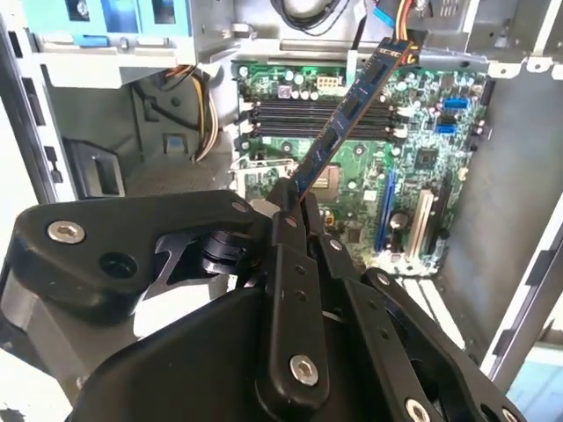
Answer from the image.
How far back from the lens is point (x=383, y=224)? Roughly is fine. Answer in a sentence. From where the picture was taken, point (x=383, y=224) is about 15 in away.
What margin of depth does point (x=333, y=33) have over point (x=27, y=128)? Roughly is fine. Answer in a sentence. Point (x=333, y=33) sits deeper in the scene than point (x=27, y=128), by 5 in.
What's the camera's distance to the motherboard near (x=414, y=149)? Roughly is fine. Answer in a sentence. The estimated depth of the motherboard near (x=414, y=149) from the camera is 14 in.
